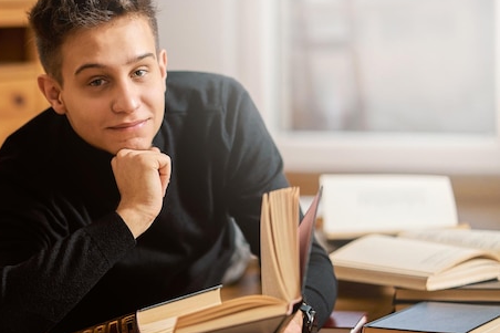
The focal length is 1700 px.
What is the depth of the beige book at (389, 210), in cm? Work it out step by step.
Endpoints: (321, 206), (456, 206)
True size ≈ 27.3 cm
Apparent size = 456 - 321 = 135 px
Distance = focal length · true size / apparent size = 1700 · 27.3 / 135 = 343.8 cm
